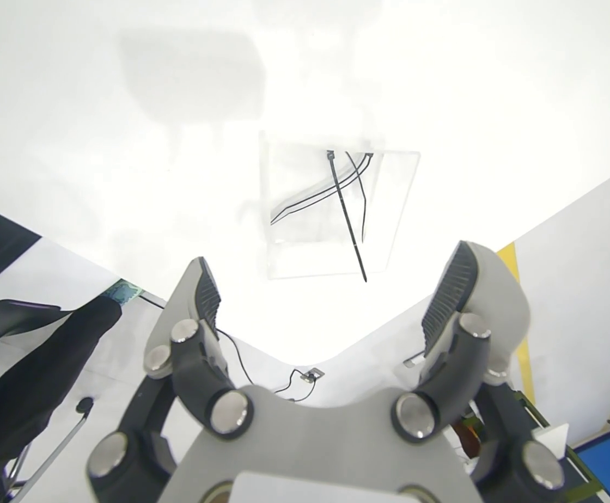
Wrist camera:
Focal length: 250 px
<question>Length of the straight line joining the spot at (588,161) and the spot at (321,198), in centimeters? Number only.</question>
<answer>27.0</answer>
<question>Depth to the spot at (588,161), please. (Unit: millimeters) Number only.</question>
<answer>213</answer>
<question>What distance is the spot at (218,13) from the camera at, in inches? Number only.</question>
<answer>4.9</answer>
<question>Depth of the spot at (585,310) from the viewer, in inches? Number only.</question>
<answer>68.3</answer>
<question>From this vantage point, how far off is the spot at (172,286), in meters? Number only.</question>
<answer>0.217</answer>
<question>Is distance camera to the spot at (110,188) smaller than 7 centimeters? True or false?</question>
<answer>false</answer>
